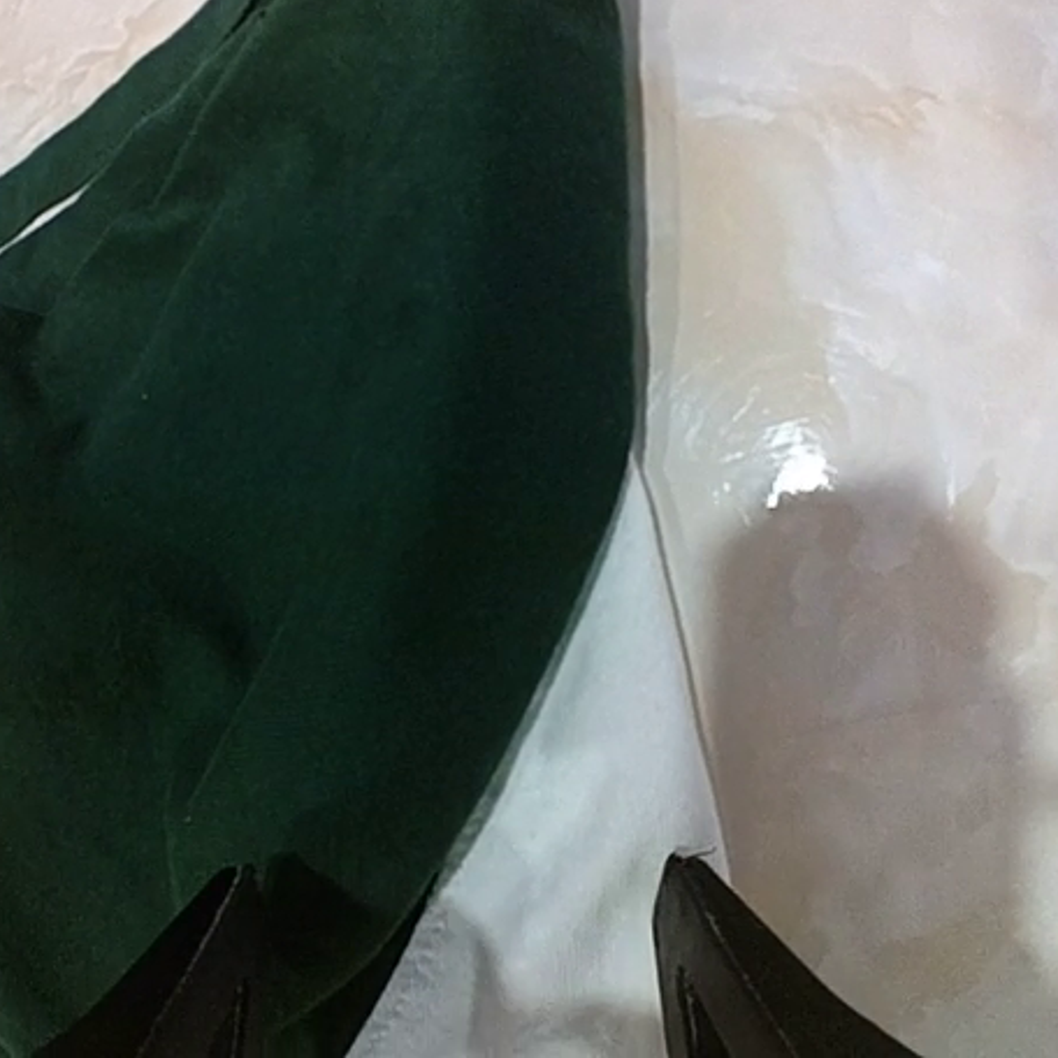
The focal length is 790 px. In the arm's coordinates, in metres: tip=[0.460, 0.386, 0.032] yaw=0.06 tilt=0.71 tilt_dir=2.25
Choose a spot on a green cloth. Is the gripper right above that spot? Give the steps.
Green cloth: at (156, 560)
Going straight down, the gripper lands at: (520, 859)
Offset right in the image ≈ -0.060 m
Offset up in the image ≈ 0.048 m
Image right, in the arm's axes = (cos(yaw), sin(yaw)) = (cos(0.06), sin(0.06)) = (0.998, 0.060)
Image up, in the arm's axes = (-sin(yaw), cos(yaw)) = (-0.060, 0.998)
Move = offset right · image right + offset up · image up = -0.060 · (0.998, 0.060) + 0.048 · (-0.060, 0.998) = (-0.063, 0.044) m
Target = tip + move = (0.460, 0.386) + (-0.063, 0.044) = (0.397, 0.430) m
Length of the move = √((-0.063)² + 0.044²) = 0.077 m
Lined up (within 0.02 m)? 0.077 ≥ 0.02, so no
